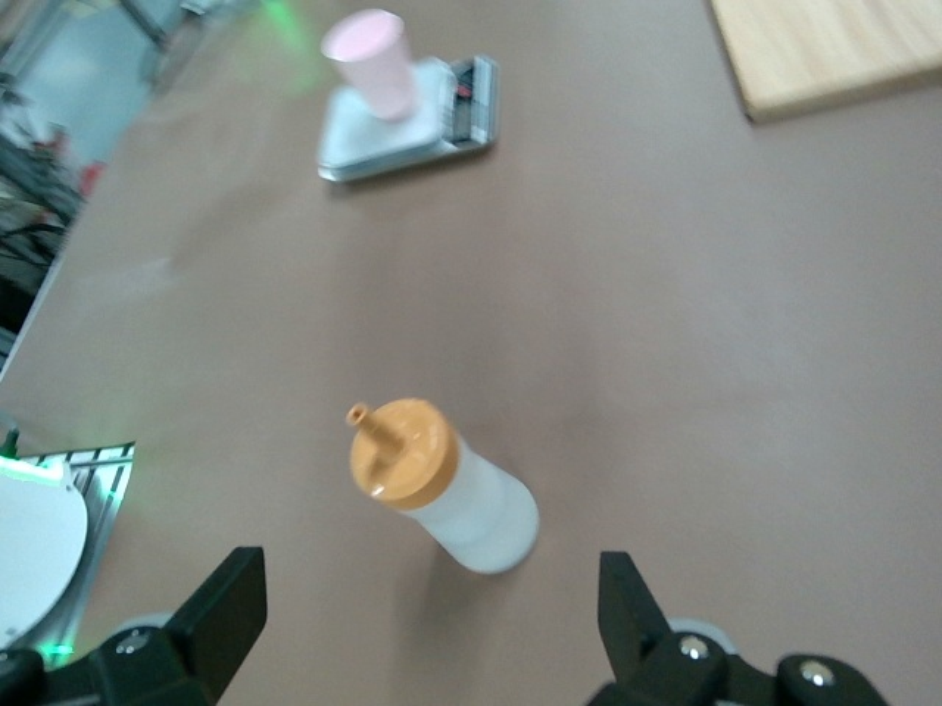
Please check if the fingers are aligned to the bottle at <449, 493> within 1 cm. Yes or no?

no

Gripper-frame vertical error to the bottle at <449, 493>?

down: 2.4 cm

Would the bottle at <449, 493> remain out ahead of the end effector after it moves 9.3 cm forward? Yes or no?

yes

